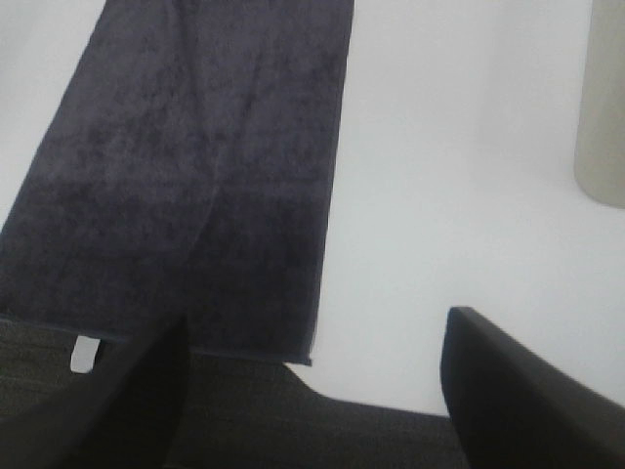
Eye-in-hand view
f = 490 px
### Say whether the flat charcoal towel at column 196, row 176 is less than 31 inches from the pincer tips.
Yep.

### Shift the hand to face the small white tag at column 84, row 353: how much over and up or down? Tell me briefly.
7.1 inches left and 6.9 inches down in the tool frame.

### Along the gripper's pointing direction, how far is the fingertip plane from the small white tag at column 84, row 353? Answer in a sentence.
I'd say 9.4 inches.

